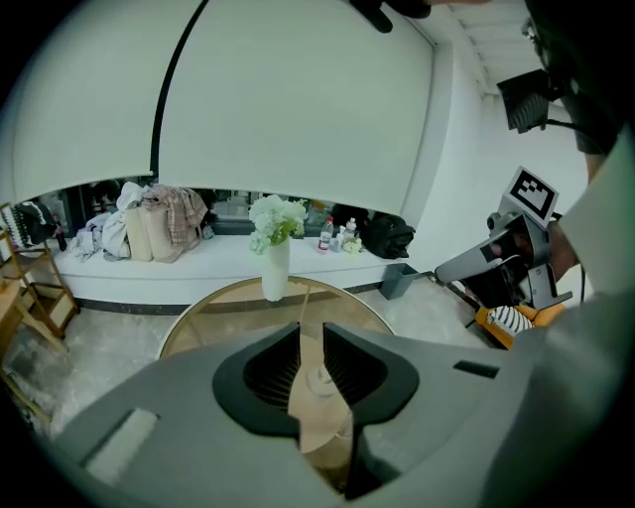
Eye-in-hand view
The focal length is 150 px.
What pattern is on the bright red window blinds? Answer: The blinds aren't bright red; they are a plain, pale whitish color.
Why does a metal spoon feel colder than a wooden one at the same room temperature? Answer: Metal conducts heat away from your hand faster than wood does.
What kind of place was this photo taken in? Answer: An indoor room by a window
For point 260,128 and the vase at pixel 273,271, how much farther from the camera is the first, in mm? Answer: 208 millimeters
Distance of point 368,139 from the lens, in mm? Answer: 784 millimeters
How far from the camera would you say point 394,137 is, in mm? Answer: 827 millimeters
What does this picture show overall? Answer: A wide fisheye view over a gripper shows a round table, pale flowers in a vase, a cluttered window ledge with lowered blinds, and another handheld device with a square marker on the right.
